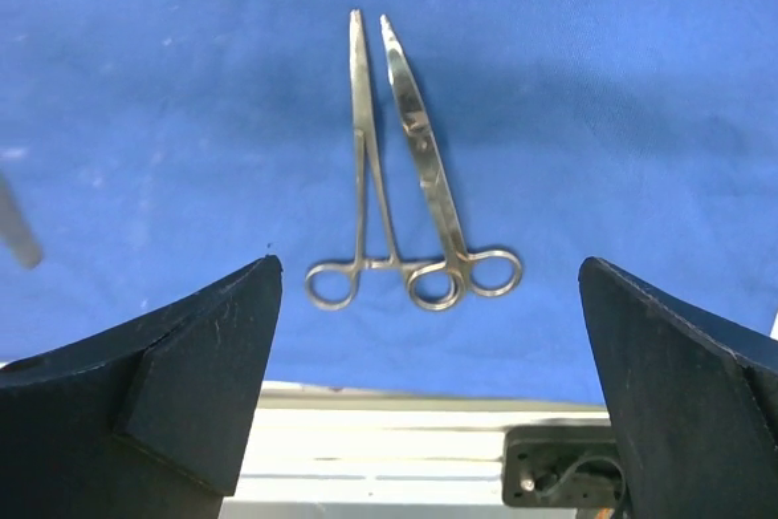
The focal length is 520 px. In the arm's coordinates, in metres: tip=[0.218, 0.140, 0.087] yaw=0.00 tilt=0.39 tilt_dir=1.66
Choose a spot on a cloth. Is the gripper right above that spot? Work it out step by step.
Cloth: pixel (626, 48)
Spot straight below the gripper: (438, 172)
Offset right in the picture ≈ 0.067 m
Offset up in the picture ≈ 0.050 m
Picture right, in the arm's axes = (cos(yaw), sin(yaw)) = (cos(0.00), sin(0.00)) = (1.000, 0.000)
Picture up, in the arm's axes = (-sin(yaw), cos(yaw)) = (0.000, 1.000)
Move = offset right × picture right + offset up × picture up = 0.067 × (1.000, 0.000) + 0.050 × (0.000, 1.000) = (0.067, 0.050) m
New position = tip + move = (0.218, 0.140) + (0.067, 0.050) = (0.285, 0.190) m
Length of the move = √(0.067² + 0.050²) = 0.084 m
Lined up (within 0.02 m)? 0.084 ≥ 0.02, so no
